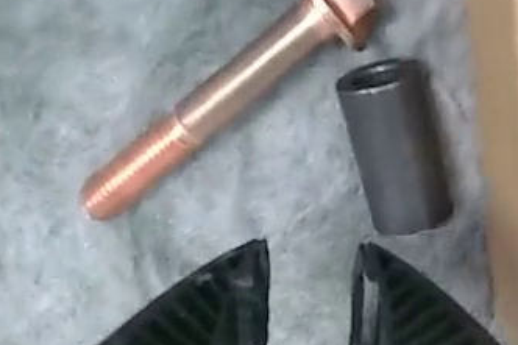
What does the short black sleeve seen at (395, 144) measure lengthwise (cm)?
4 cm
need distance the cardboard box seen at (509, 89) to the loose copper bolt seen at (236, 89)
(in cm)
5 cm
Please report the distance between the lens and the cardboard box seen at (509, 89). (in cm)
12 cm
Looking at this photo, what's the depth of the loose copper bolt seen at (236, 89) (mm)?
139 mm
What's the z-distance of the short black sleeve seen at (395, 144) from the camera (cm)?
14 cm
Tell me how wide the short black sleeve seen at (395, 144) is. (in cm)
2 cm
